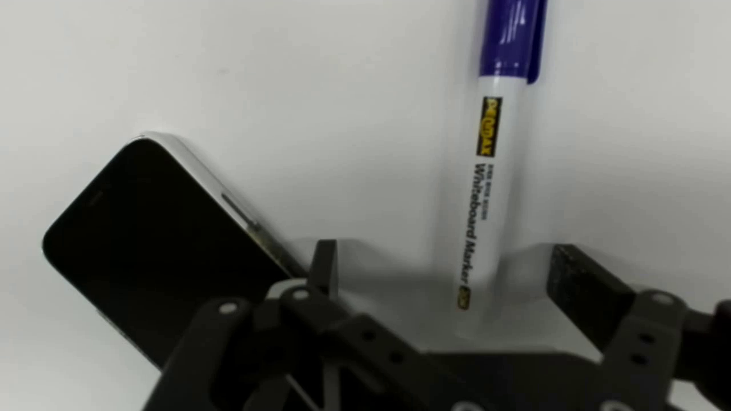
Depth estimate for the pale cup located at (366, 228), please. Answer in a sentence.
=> This photo doesn't show any pale cup.
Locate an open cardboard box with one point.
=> I can't spot any open cardboard box.
